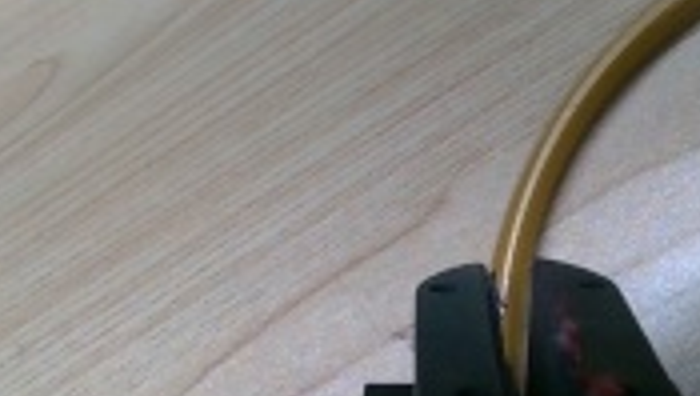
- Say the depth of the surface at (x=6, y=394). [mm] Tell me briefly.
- The surface at (x=6, y=394) is at a depth of 146 millimetres.
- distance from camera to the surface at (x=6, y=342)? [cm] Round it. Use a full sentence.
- The surface at (x=6, y=342) has a depth from the camera of 15 centimetres.
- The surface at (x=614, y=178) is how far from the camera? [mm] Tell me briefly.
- The depth of the surface at (x=614, y=178) is 127 millimetres.
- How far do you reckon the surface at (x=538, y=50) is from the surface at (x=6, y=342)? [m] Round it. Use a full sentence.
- The segment joining the surface at (x=538, y=50) and the surface at (x=6, y=342) has a length of 0.10 metres.
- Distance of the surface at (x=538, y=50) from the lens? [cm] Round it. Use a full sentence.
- The z-distance from the camera to the surface at (x=538, y=50) is 15 centimetres.
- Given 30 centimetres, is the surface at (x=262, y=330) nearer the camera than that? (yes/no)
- yes
